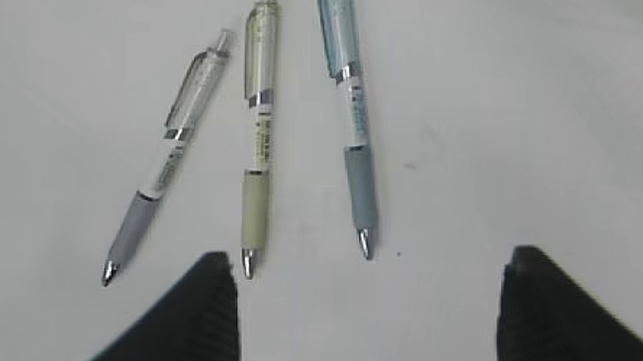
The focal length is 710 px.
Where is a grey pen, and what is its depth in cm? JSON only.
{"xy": [209, 67], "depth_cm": 35.7}
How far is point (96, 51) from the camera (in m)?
0.38
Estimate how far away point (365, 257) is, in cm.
35.0
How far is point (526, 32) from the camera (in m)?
0.33
